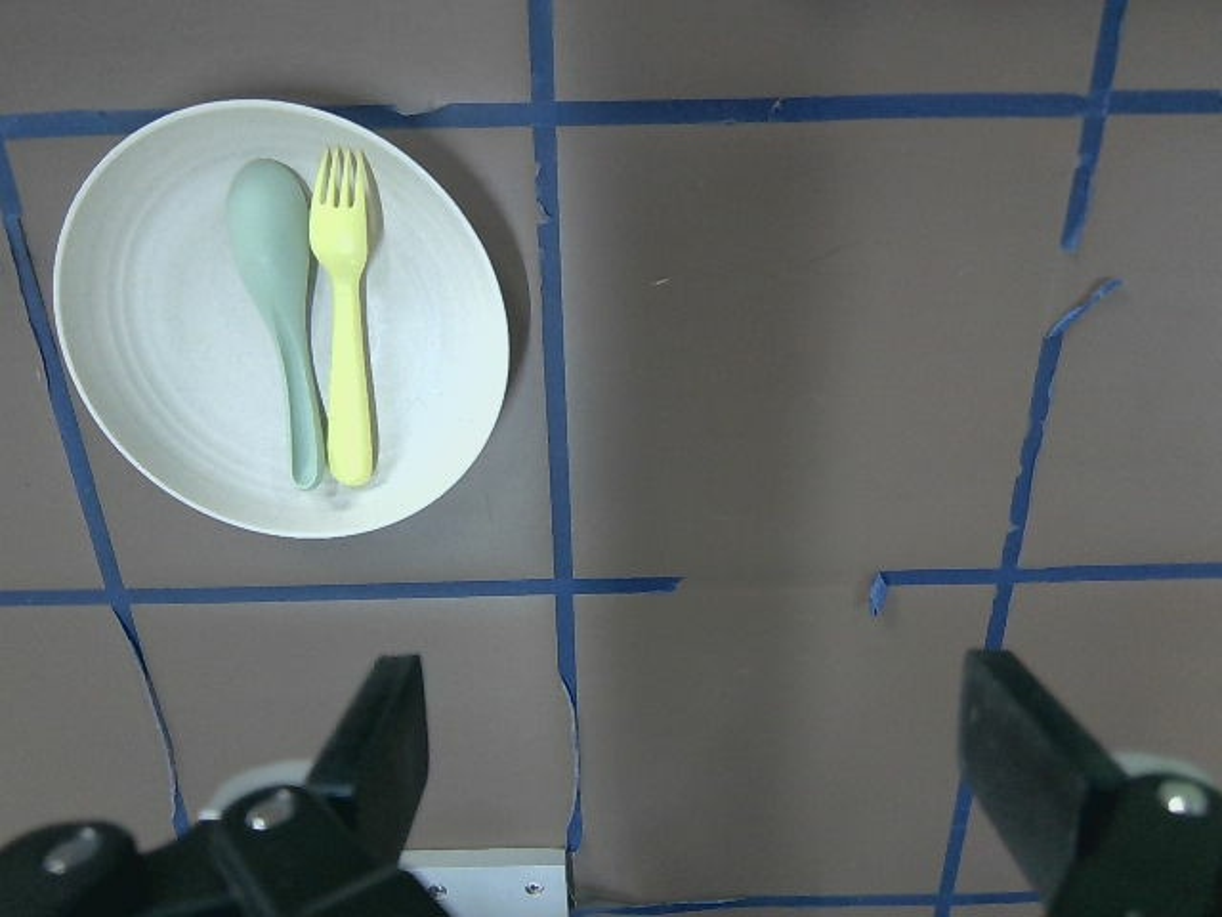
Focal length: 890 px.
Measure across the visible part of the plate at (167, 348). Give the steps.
True size ≈ 20.1 cm
Edge pixels: (112, 150), (450, 488)
Apparent size = √((450 − 112)² + (488 − 150)²) = 478 px
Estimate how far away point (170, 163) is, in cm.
38.9
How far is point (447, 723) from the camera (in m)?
0.51
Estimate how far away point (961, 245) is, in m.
0.41
